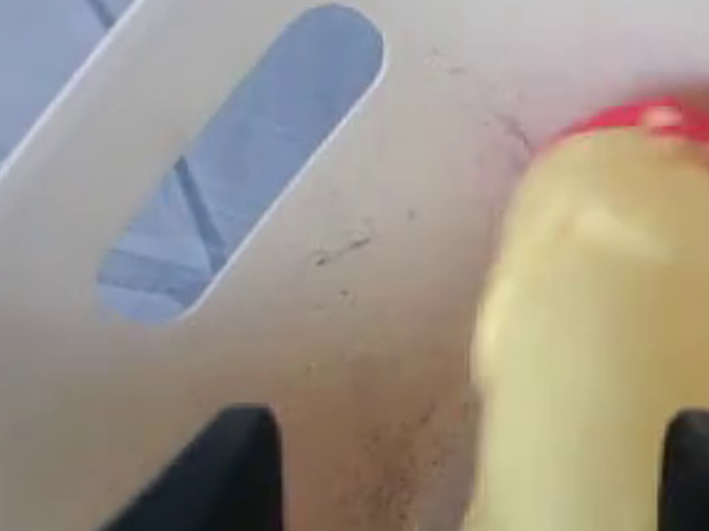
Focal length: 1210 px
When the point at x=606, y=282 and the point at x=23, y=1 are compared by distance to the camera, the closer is the point at x=606, y=282.
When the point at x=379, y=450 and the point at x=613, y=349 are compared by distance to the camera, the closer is the point at x=613, y=349.
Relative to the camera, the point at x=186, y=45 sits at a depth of 0.219 metres.
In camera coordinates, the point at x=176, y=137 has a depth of 0.228 metres.
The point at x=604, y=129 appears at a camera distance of 0.244 metres.
